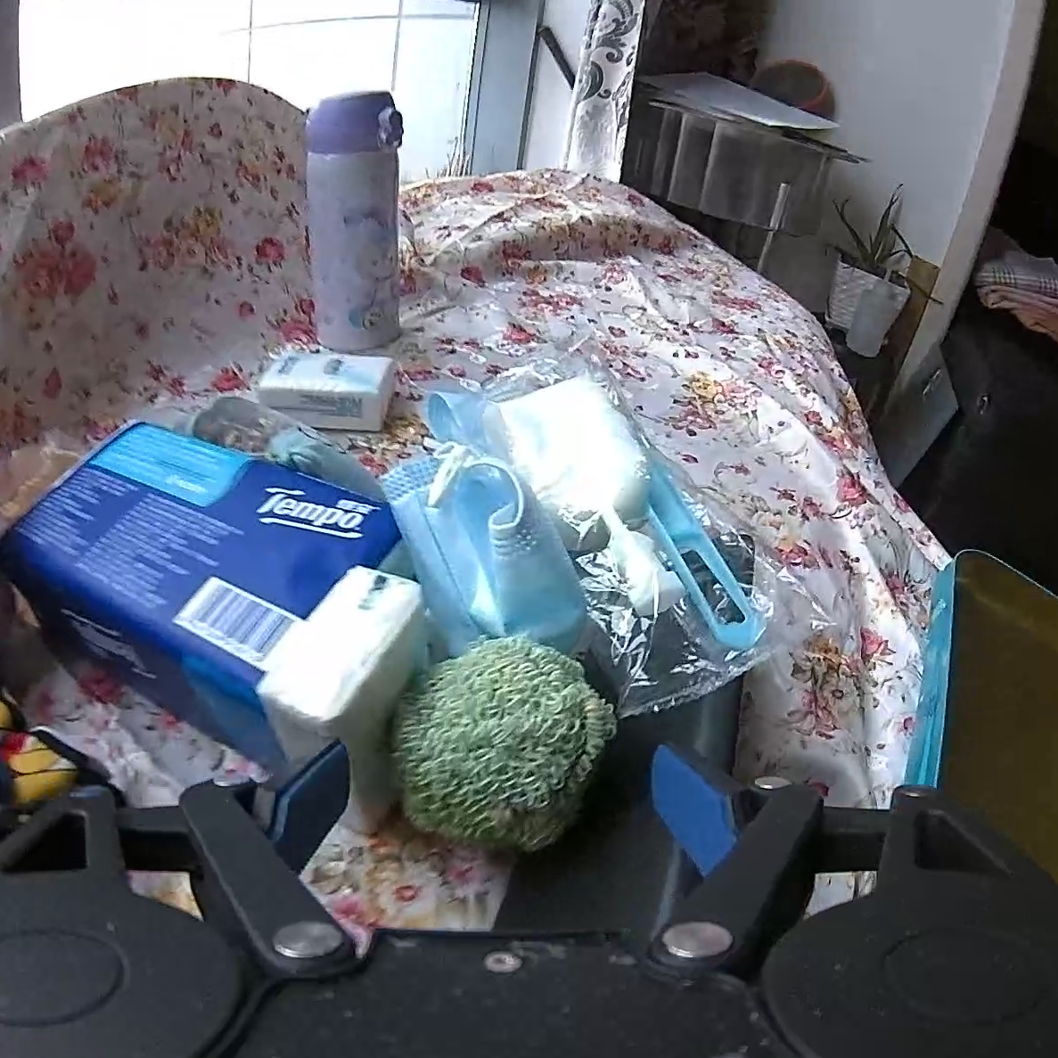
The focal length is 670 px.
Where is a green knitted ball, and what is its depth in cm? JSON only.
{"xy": [496, 742], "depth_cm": 16.2}
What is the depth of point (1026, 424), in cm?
68.2
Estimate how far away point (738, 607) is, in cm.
19.7
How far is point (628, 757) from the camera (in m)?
0.187
